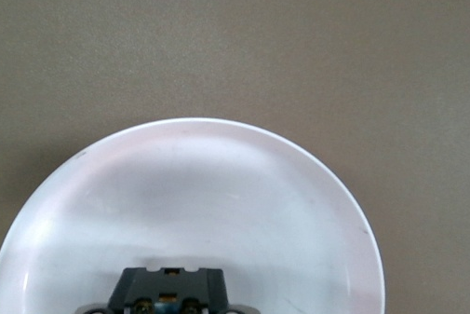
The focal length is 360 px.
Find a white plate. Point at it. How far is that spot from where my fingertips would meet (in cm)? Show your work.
Where the fingertips would meet: pixel (175, 292), depth ~ 16.4 cm
White plate: pixel (191, 192), depth ~ 17.6 cm
Ahead = object depth - fingertip depth = 17.6 - 16.4 = 1.2 cm
Right of the fingertips ~ 0.7 cm
Down from the fingertips ~ -4.4 cm
Distance = sqrt(ahead**2 + right**2 + down**2) = sqrt(1.2**2 + 0.7**2 + (-4.4)**2) = 4.6 cm
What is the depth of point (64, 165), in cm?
15.2
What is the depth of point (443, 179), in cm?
19.2
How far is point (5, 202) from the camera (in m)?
0.17
